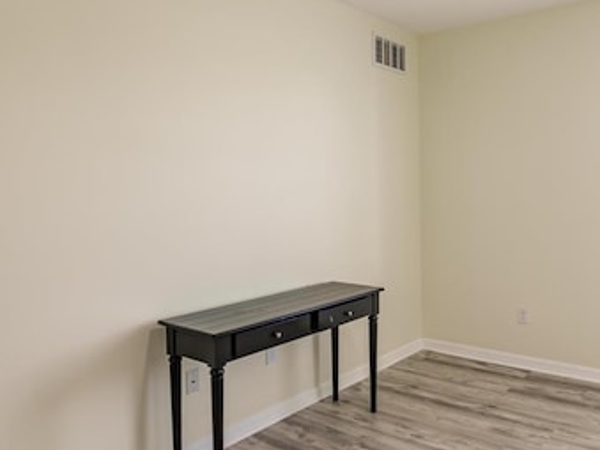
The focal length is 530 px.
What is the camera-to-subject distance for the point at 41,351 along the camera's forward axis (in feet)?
7.67

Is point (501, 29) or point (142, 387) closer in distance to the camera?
point (142, 387)

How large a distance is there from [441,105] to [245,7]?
1.89 metres

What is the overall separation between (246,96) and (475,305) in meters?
2.41

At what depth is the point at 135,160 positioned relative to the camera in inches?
102

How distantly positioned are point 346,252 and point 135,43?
6.17 feet

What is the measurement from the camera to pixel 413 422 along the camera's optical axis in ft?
10.1

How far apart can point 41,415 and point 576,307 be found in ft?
10.5

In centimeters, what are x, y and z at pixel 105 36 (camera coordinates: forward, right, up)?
(249, -84, 84)

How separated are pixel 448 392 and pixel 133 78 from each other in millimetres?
2661

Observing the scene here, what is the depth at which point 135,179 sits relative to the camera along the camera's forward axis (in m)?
2.60

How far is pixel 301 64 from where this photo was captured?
3346 millimetres

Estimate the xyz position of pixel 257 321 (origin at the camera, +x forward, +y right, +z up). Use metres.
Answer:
(2.56, -0.18, -0.45)

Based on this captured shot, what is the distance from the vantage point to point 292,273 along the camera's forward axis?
3.35 meters

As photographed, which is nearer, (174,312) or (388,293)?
(174,312)

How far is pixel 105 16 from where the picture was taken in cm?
248

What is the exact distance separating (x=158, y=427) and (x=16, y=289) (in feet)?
3.09

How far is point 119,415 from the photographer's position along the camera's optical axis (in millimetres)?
2579

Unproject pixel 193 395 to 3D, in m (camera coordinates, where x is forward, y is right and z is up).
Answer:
(2.84, -0.51, -0.86)

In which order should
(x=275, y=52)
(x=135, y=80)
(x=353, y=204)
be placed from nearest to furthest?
(x=135, y=80), (x=275, y=52), (x=353, y=204)

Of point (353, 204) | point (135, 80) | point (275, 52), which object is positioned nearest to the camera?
point (135, 80)

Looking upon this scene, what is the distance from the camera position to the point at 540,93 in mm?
3611

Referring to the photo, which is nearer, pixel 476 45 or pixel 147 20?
pixel 147 20
